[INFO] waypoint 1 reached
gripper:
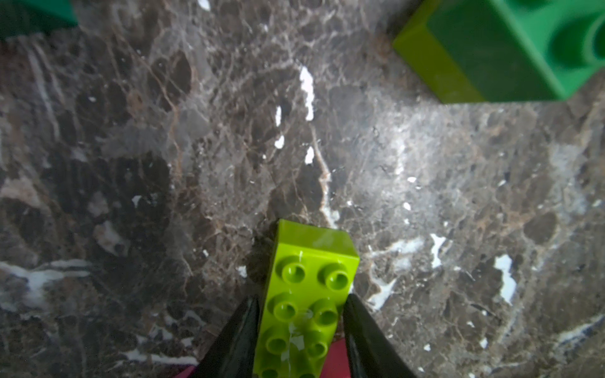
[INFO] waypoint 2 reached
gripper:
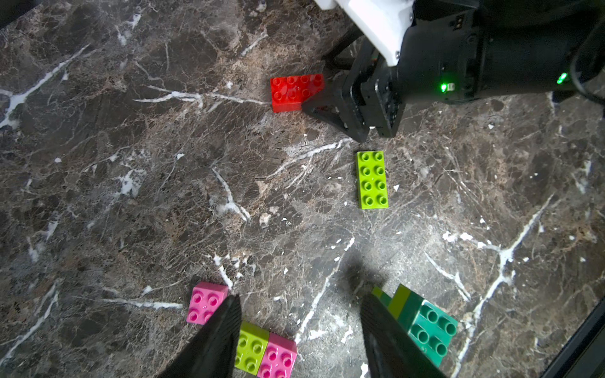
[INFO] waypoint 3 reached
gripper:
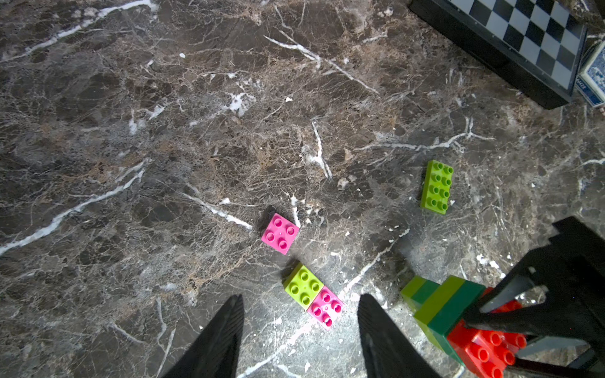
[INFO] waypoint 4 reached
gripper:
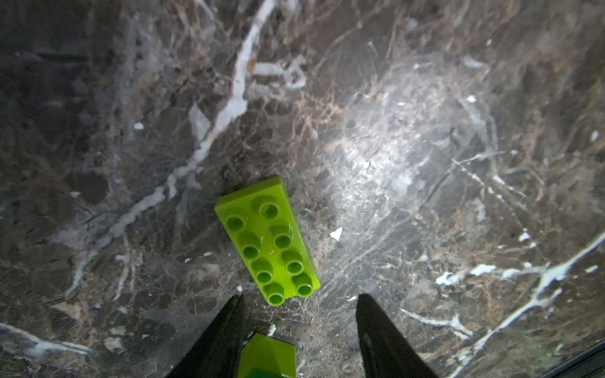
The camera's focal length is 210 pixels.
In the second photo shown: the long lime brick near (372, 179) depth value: 0.249 metres
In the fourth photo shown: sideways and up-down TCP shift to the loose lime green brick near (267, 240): Left 0.015 metres; up 0.020 metres
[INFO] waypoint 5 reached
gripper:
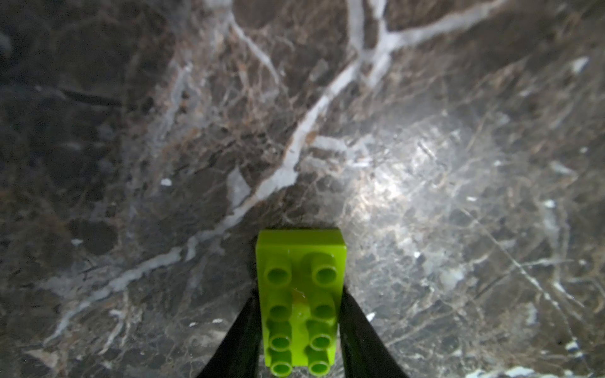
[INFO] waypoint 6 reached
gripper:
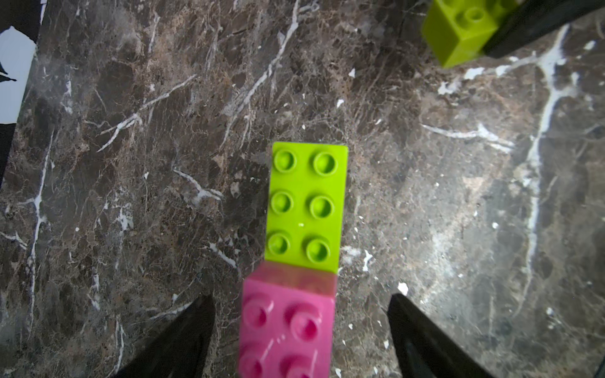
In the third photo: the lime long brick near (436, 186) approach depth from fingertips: 0.185 metres
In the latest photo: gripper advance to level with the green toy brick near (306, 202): 0.011 metres
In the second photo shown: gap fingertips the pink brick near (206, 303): 0.163 metres
